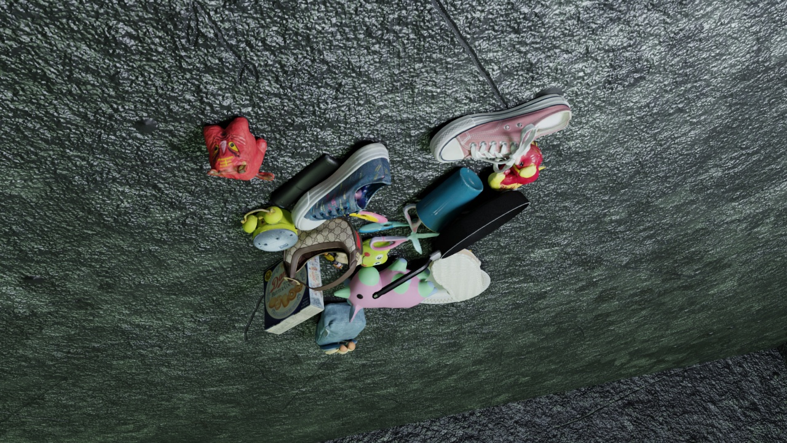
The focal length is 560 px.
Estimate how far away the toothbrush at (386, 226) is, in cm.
116.4
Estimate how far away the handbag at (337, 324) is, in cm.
147.4
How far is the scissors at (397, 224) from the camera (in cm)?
117.2
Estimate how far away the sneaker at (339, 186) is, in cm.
98.9
